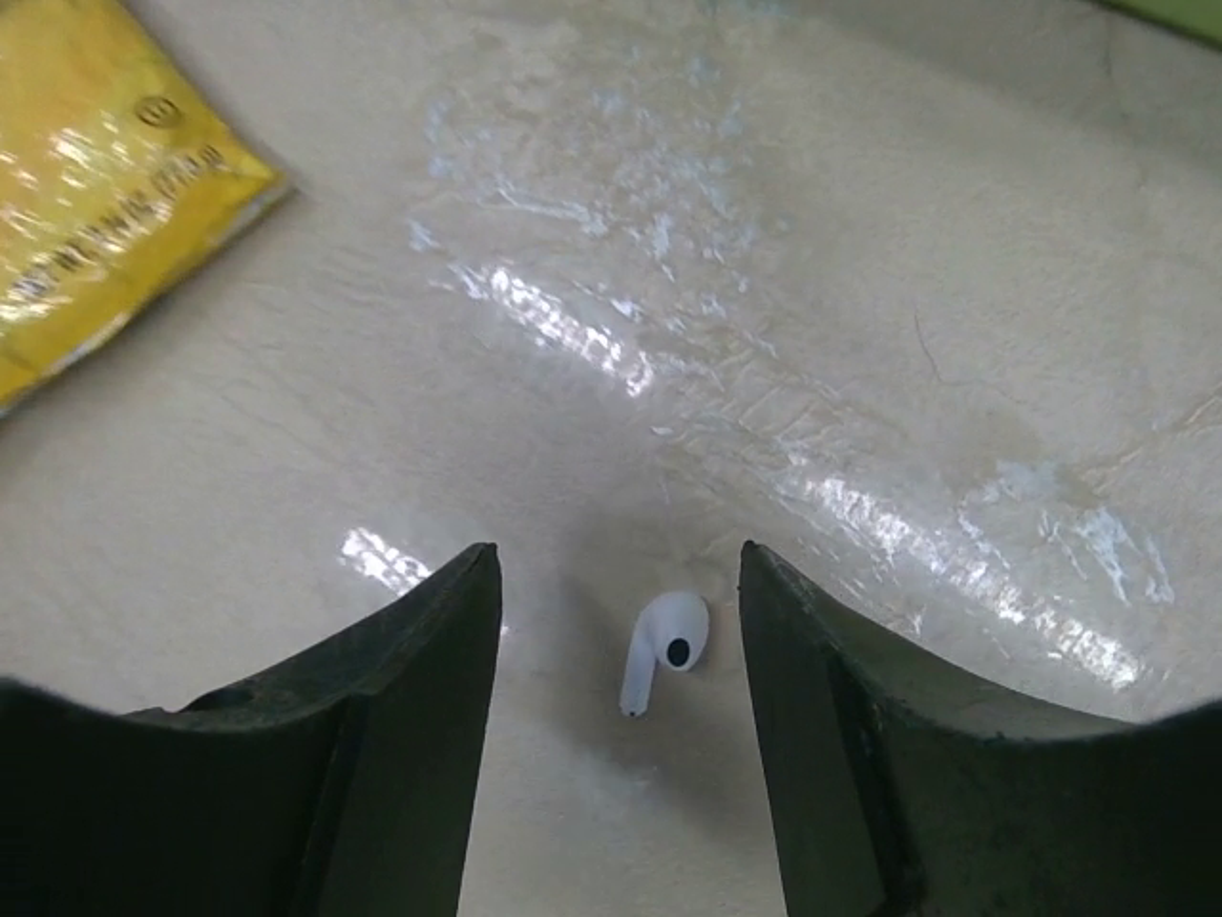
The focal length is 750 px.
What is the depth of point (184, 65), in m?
0.19
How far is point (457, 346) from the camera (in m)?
0.18
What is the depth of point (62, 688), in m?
0.19
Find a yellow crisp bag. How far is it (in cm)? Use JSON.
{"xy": [128, 182], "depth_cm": 17.2}
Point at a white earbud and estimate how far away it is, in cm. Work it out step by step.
Location: (673, 625)
Opposite edges: (630, 646), (694, 662)
Size in the image = √((694 - 630)² + (662 - 646)²) = 66 px
Physical size ≈ 1.5 cm
Depth = focal length · physical size / size in the image = 750 · 1.5 / 66 = 17.0 cm
